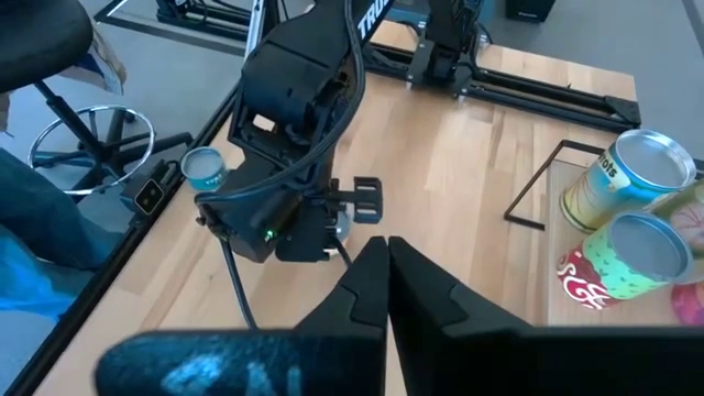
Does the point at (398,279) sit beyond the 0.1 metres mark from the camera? no
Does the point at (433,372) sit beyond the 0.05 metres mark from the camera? yes
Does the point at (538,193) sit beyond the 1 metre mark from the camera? no
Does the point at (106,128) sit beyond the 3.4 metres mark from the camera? no
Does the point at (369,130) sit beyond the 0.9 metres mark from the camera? no
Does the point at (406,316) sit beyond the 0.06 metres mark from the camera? yes
